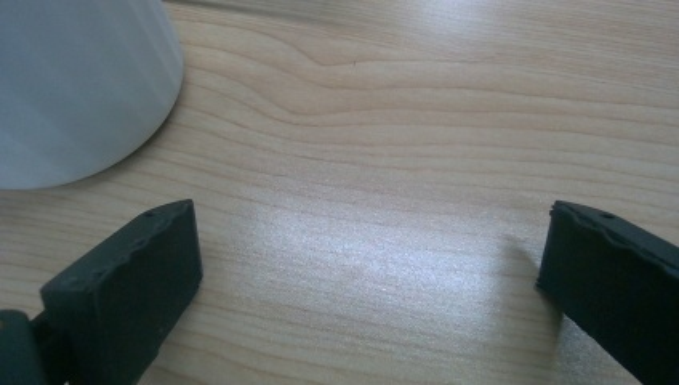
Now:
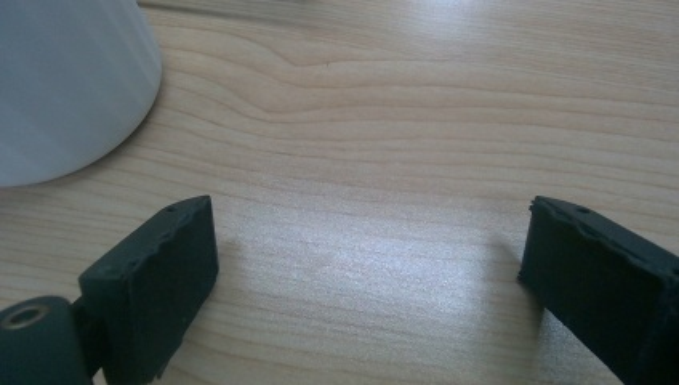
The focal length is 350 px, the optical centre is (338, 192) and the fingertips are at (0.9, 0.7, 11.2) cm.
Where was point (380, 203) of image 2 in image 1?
[413, 213]
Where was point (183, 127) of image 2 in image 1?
[206, 128]
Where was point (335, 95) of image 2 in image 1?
[363, 97]
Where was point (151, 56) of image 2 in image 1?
[174, 54]
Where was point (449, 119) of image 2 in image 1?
[482, 124]
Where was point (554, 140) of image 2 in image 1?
[593, 149]
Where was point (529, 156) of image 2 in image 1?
[567, 165]
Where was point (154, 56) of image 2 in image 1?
[177, 54]
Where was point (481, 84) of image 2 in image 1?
[514, 87]
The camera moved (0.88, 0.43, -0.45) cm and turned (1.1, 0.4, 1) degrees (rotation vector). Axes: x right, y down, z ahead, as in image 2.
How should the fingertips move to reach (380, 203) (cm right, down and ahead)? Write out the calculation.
In image 1: (413, 213)
Lens distortion: small
Corrected for the turn = (413, 213) rotated by (-1.1, -0.4, -1) degrees = (411, 218)
Shift in x = 411 − 380 = 31 px
Pixels from centre = 411 − 338 = 73 px
Depth = (focal length × move right − pixels from centre × move ahead) / shift = (350 × 0.88 − 73 × (-0.45)) / 31 = (308 − (-32.85)) / 31 = 340.85 / 31 = 11.0 cm
Right of the camera = (x − centre x) × depth / focal length = (380 − 338) × 11.0 / 350 = 1.3 cm
Down from the camera = (y − centre y) × depth / focal length = (203 − 192) × 11.0 / 350 = 0.3 cm
Offset = (right, down, depth) − fingertips = (1.3, 0.3, 11.0) − (0.9, 0.7, 11.2) = (0.4, -0.4, -0.2) cm
Between the fingers? yes
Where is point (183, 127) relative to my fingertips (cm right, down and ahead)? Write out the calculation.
In image 1: (206, 128)
Lens distortion: small
Corrected for the turn = (206, 128) rotated by (-1.1, -0.4, -1) degrees = (203, 137)
Shift in x = 203 − 183 = 20 px
Pixels from centre = 203 − 338 = -135 px
Depth = (focal length × move right − pixels from centre × move ahead) / shift = (350 × 0.88 − (-135) × (-0.45)) / 20 = (308 − 60.75) / 20 = 247.25 / 20 = 12.4 cm
Right of the camera = (x − centre x) × depth / focal length = (183 − 338) × 12.4 / 350 = -5.5 cm
Down from the camera = (y − centre y) × depth / focal length = (127 − 192) × 12.4 / 350 = -2.3 cm
Offset = (right, down, depth) − fingertips = (-5.5, -2.3, 12.4) − (0.9, 0.7, 11.2) = (-6.4, -3.0, 1.2) cm
Between the fingers? no
